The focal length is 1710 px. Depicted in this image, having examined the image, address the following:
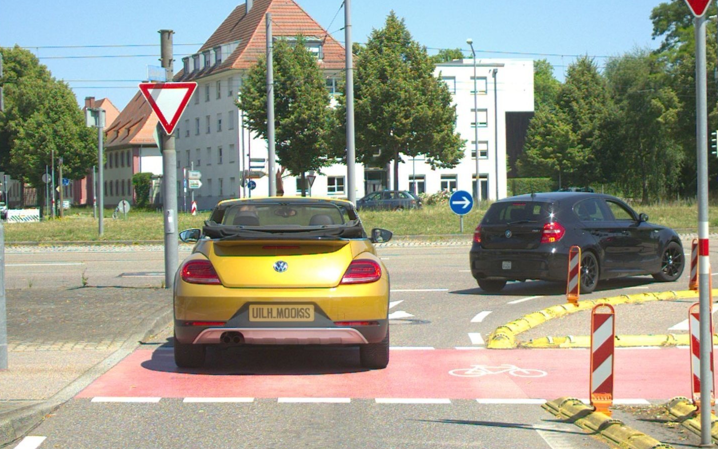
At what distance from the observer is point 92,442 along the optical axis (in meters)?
10.2

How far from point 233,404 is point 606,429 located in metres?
2.78

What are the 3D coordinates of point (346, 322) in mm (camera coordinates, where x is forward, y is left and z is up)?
(13369, 94, -759)

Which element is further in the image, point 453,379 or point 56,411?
point 453,379

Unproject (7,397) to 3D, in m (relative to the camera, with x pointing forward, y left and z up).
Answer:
(12.54, 2.57, -1.25)

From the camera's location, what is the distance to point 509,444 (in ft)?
34.0

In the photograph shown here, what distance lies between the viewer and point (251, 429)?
10.9 m

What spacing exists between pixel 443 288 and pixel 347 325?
12402mm

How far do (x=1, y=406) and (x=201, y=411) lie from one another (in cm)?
146

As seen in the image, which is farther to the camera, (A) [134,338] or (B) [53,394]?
(A) [134,338]

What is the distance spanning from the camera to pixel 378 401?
1260cm

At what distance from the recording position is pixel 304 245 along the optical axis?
44.3ft

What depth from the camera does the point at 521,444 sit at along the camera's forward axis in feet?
34.0

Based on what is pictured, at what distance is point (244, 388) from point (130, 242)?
28.1 metres

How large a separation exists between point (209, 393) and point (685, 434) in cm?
370

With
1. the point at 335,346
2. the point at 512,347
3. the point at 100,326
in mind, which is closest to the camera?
the point at 335,346

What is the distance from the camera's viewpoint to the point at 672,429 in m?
11.0

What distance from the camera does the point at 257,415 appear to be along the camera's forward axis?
11548 mm

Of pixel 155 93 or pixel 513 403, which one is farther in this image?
pixel 155 93

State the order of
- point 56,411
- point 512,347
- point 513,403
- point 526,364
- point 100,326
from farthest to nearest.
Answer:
point 100,326, point 512,347, point 526,364, point 513,403, point 56,411

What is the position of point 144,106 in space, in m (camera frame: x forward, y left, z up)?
(24.24, 3.04, 1.66)

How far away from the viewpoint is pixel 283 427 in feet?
36.0

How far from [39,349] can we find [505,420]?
6.37 metres
